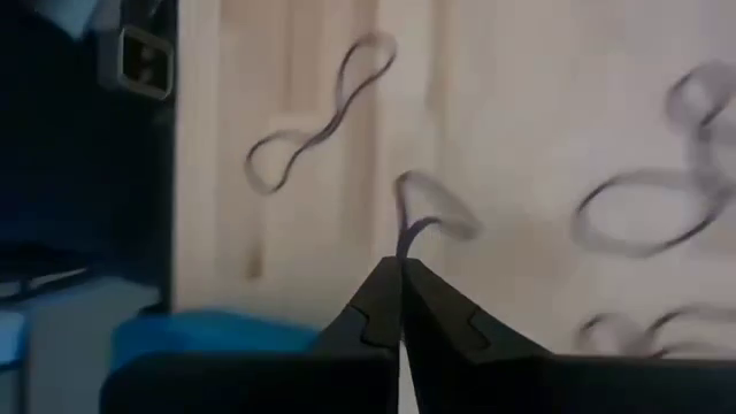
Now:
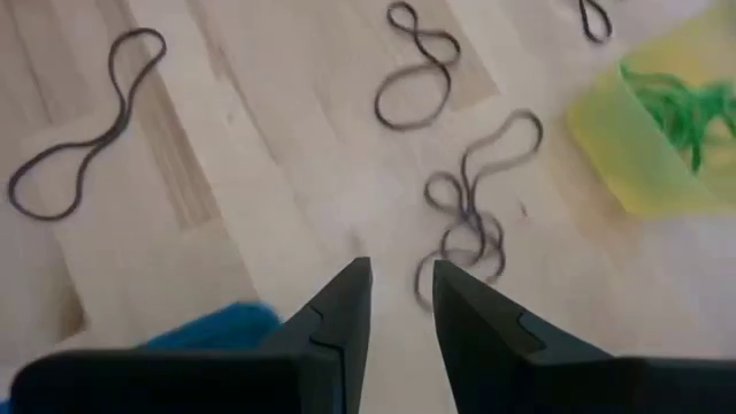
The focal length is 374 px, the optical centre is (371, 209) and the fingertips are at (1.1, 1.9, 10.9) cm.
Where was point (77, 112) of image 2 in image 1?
[305, 107]
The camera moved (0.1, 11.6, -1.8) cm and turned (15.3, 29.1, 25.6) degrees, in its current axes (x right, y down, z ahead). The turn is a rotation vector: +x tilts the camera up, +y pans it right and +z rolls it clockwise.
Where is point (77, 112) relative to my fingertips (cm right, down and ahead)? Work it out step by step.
Same point in image 1: (305, 107)
Lens distortion: small
Corrected for the turn = (305, 107) rotated by (-15.3, -29.1, -25.6) degrees = (51, 293)
Parallax in y = 293 − 112 = 181 px
Pixels from centre = 293 − 209 = 84 px
Depth = (focal length × move down − pixels from centre × move ahead) / parallax = (374 × 11.6 − 84 × (-1.8)) / 181 = (4338.4 − (-151.2)) / 181 = 4489.6 / 181 = 24.8 cm
Right of the camera ≈ -19.7 cm
Down from the camera ≈ -6.6 cm
From the fingertips = (right, down, depth) − fingertips = (-19.7, -6.6, 24.8) − (1.1, 1.9, 10.9) = (-20.8, -8.5, 13.9) cm
Between the fingers? no
